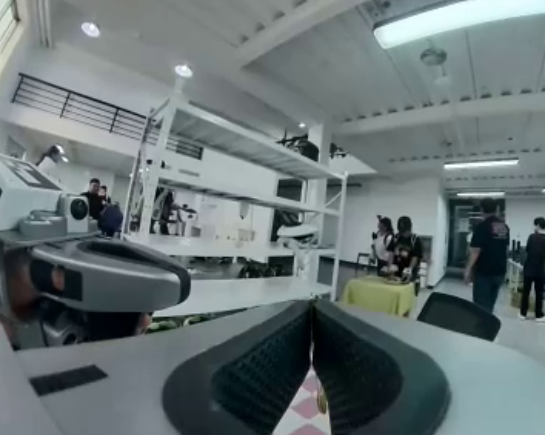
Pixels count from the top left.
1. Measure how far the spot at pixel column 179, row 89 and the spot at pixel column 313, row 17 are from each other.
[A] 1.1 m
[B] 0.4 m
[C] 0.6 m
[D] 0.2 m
A
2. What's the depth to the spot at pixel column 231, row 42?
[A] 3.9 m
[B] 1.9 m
B
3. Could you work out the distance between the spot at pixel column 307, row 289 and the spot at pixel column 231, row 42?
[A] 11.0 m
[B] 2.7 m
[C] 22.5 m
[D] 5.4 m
B
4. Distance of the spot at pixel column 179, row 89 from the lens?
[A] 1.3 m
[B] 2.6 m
A
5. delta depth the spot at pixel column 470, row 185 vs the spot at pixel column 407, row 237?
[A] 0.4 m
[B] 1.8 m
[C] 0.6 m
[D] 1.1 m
B
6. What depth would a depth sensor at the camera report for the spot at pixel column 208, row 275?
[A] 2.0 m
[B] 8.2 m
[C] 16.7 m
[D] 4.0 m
D
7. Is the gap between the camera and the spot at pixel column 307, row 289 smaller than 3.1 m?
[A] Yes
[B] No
A
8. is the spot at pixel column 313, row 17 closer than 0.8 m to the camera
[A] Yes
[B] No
B
